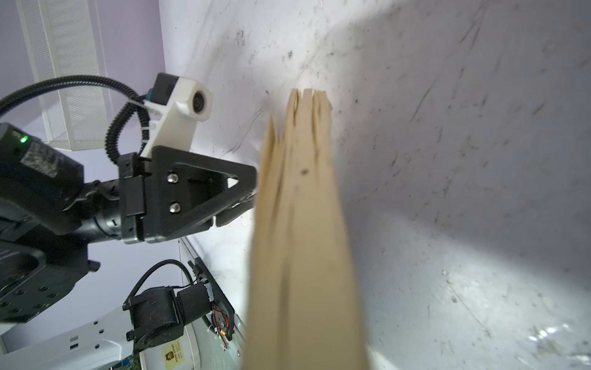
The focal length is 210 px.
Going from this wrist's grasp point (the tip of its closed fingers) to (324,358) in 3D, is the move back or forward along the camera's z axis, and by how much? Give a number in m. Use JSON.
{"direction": "back", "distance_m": 0.034}

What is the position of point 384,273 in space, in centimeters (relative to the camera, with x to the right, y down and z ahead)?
(6.3, 6.0, 14.2)

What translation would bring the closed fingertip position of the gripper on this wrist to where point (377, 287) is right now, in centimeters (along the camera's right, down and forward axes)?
(6.2, 2.2, 5.3)

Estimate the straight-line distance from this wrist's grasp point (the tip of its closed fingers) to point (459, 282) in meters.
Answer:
0.09

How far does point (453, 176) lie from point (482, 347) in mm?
84

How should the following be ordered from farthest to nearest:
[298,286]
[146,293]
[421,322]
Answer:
[146,293] > [421,322] > [298,286]

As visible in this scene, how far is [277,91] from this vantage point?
0.669 ft

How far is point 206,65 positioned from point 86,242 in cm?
26.7

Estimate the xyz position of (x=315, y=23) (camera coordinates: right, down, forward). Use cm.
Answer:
(1.7, -11.2, 15.9)

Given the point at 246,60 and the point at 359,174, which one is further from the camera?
the point at 246,60

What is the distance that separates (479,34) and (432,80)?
0.073ft

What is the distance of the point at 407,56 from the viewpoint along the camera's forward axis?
0.378 ft

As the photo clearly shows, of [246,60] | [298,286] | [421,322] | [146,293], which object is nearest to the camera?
[298,286]

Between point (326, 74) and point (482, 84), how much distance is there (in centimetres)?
9.4

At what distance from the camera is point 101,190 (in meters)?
0.18

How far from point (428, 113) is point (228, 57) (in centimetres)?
25.1

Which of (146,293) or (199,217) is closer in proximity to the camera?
(199,217)

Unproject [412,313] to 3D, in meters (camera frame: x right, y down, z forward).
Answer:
(0.076, 0.080, 0.131)

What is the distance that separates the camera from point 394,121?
12.5 centimetres

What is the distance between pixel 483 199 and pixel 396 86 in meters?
0.07

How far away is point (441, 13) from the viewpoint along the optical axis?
0.10 metres

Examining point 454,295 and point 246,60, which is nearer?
point 454,295

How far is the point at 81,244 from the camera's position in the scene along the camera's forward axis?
0.20m

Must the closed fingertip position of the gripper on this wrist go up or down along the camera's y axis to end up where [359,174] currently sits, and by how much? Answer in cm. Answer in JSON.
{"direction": "up", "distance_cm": 5.3}

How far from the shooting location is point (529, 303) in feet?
0.30

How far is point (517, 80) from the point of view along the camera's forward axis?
0.282 feet

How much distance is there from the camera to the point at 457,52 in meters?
0.10
